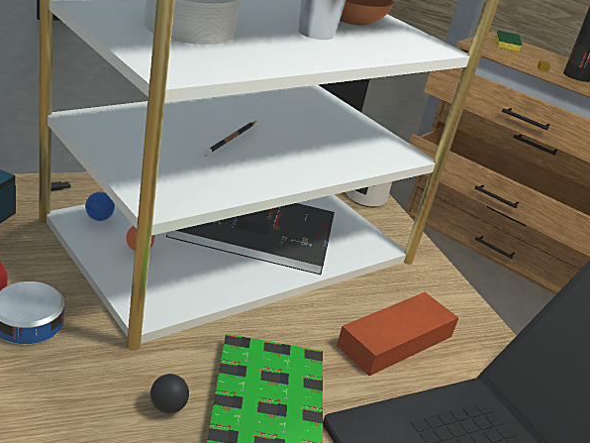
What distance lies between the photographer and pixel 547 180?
2.487 metres

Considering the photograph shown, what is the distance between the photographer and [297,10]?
3.401 ft

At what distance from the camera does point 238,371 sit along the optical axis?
866 millimetres

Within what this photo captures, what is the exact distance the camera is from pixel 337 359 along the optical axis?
37.07 inches

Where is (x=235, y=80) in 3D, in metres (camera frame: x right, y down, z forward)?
(-0.063, -0.148, 0.775)

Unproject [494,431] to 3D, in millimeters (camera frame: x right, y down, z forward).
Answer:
(228, 241, 870)

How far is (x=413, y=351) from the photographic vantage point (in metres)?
0.971

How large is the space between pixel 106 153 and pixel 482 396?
1.813 feet

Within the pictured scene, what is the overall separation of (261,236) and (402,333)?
0.260 m

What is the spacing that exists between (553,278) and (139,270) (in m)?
1.966

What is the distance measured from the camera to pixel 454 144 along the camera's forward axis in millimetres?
2656

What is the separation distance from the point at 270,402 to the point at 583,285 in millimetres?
396

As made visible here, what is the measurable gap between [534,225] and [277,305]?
147.9cm

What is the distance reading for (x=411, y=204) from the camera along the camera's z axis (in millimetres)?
2768

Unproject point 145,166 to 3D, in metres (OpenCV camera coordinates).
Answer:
(-0.154, -0.057, 0.753)

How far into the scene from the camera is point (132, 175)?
0.886 metres

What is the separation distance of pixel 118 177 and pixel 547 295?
1962mm

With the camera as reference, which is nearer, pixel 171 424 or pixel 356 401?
pixel 171 424

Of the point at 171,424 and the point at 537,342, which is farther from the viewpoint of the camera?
the point at 537,342

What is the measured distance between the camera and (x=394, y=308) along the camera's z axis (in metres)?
0.997
